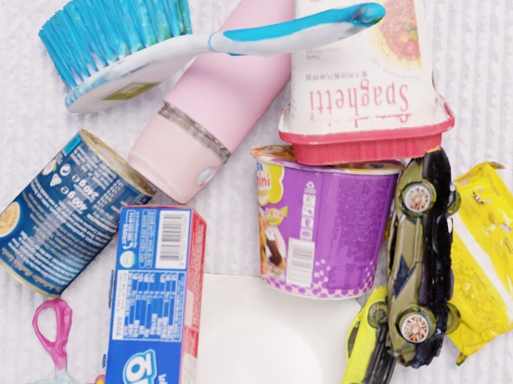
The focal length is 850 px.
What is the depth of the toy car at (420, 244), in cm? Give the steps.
Edges: (424, 155), (418, 367)
Physical size ~ 15.0 cm
Size in pixels = sqrt((424 - 418)**2 + (367 - 155)**2) = 212 px
Depth = focal length * physical size / size in pixels = 850 * 15.0 / 212 = 60.1 cm
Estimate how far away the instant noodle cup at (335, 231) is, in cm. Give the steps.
Edges: (288, 145), (288, 292)
Physical size ~ 10.8 cm
Size in pixels = 292 - 145 = 147 px
Depth = focal length * physical size / size in pixels = 850 * 10.8 / 147 = 62.4 cm
